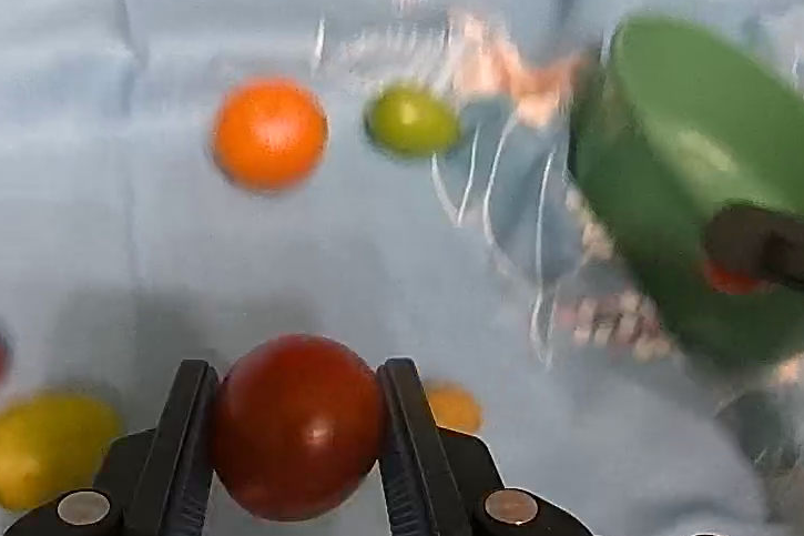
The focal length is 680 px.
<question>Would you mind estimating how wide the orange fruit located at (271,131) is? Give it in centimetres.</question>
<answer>approximately 4.6 centimetres</answer>
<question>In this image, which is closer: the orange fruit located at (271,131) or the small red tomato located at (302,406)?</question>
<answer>the small red tomato</answer>
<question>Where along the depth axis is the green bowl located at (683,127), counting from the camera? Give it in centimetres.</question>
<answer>approximately 38.3 centimetres</answer>
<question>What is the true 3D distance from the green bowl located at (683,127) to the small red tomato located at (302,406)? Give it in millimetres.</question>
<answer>approximately 379 millimetres</answer>
